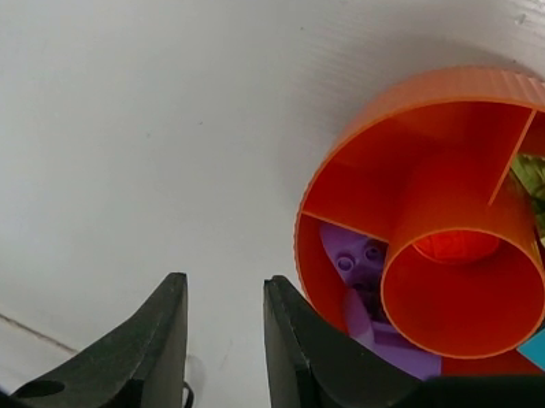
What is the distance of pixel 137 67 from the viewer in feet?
1.142

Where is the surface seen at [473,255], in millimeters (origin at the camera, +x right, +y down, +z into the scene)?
(103, 26, 284)

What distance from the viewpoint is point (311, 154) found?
33.9cm

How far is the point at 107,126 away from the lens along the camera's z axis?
14.67 inches

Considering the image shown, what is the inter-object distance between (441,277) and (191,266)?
191mm

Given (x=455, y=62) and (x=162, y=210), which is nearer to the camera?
(x=455, y=62)

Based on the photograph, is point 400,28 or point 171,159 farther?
point 171,159

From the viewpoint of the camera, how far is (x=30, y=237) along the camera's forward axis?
17.26 inches

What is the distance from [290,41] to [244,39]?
0.028 m

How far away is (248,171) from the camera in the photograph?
14.02 inches

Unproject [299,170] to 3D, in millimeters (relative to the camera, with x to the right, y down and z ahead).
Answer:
(16, -21, 346)

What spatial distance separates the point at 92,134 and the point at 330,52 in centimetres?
18.0

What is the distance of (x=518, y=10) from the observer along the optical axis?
277 millimetres

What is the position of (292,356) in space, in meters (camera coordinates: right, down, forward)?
(0.003, 0.025, 0.089)

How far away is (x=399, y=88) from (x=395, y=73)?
3.2cm

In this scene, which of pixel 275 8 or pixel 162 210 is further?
pixel 162 210

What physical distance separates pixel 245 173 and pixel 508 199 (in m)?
0.169

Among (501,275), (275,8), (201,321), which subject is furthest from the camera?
(201,321)

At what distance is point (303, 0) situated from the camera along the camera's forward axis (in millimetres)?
303

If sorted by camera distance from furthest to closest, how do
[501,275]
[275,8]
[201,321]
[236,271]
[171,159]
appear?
[201,321], [236,271], [171,159], [275,8], [501,275]

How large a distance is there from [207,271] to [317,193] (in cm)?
16.5

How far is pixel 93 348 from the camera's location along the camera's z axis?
0.093 metres

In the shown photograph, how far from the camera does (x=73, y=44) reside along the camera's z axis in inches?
13.94
